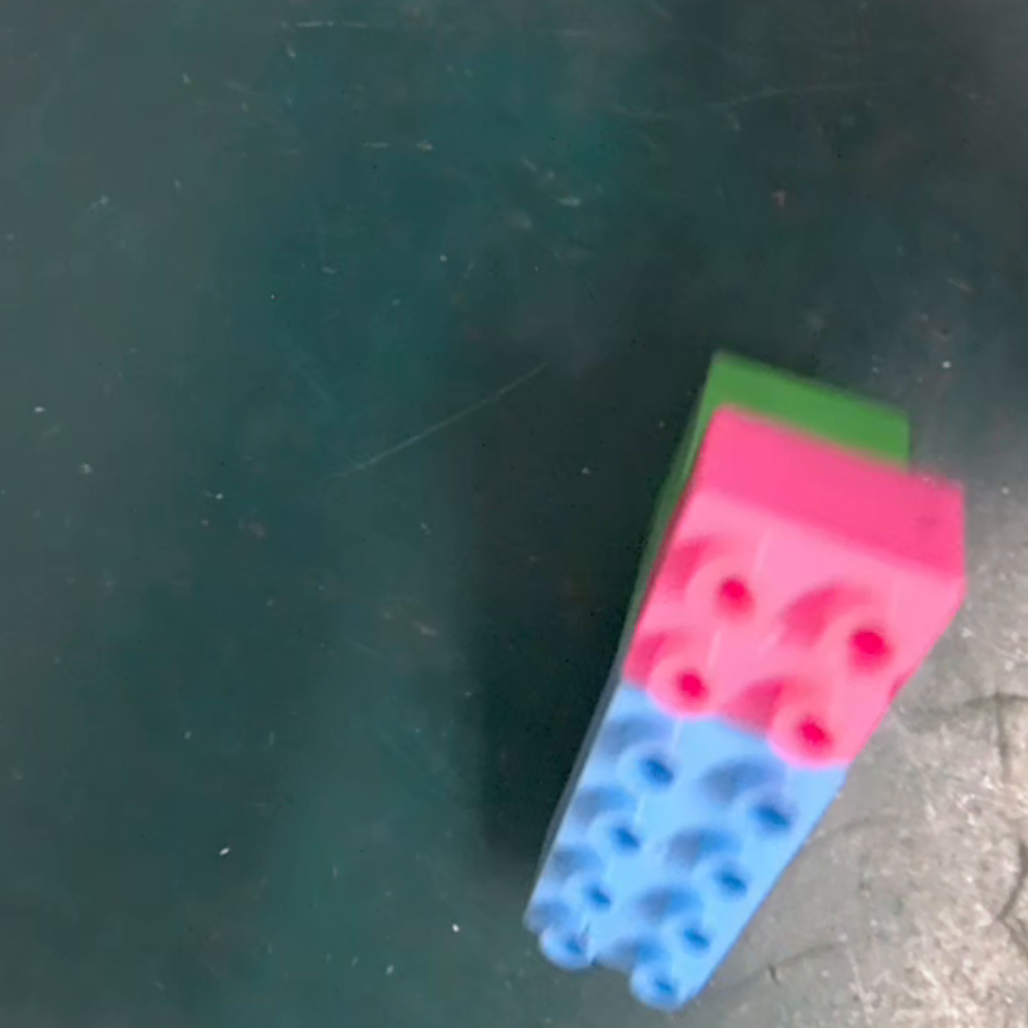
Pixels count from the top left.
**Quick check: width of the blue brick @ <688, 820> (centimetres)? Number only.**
3.1

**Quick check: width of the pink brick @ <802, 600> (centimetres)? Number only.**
3.4

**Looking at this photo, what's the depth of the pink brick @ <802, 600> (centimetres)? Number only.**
13.1

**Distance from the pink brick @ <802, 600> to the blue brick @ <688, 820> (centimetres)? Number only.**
3.6

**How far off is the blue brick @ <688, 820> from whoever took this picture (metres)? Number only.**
0.150

